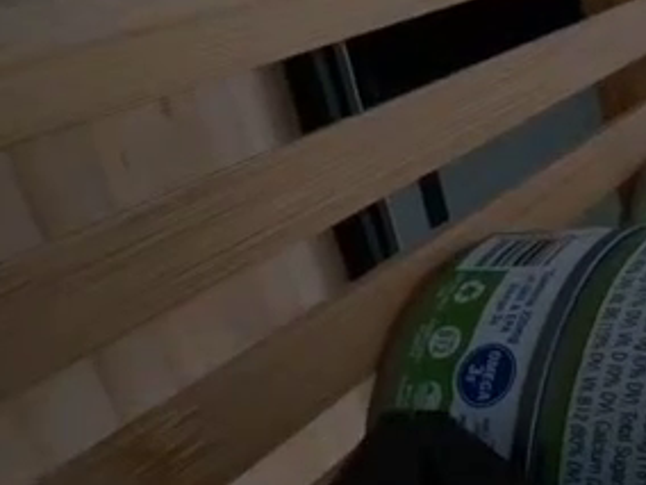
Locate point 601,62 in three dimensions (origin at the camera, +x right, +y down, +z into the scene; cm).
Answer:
(7.0, -4.5, 18.9)

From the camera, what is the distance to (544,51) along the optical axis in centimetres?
17.2

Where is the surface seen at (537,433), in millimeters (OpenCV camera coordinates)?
(31, 28, 105)

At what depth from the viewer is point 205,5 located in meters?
0.111

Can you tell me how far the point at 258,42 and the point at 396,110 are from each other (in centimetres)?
3.1

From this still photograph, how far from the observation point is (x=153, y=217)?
10.2cm

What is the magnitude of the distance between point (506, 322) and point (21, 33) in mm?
81

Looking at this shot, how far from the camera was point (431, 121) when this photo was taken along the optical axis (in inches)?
5.64

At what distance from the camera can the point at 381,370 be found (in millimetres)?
129

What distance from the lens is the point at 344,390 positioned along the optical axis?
0.407 feet

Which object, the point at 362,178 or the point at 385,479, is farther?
the point at 362,178

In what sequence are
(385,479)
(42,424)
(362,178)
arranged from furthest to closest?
1. (42,424)
2. (362,178)
3. (385,479)

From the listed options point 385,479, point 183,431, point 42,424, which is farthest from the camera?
point 42,424

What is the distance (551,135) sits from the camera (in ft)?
0.591

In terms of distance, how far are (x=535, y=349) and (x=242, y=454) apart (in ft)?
0.156

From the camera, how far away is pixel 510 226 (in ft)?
0.524

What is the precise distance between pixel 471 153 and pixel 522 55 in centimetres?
2.6

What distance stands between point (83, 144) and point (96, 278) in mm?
178

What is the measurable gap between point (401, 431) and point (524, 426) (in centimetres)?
2.3

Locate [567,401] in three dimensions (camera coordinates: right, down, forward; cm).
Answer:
(3.6, 2.3, 10.5)

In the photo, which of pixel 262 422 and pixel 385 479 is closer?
pixel 385 479

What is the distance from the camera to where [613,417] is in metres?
0.100

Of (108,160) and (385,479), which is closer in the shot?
(385,479)
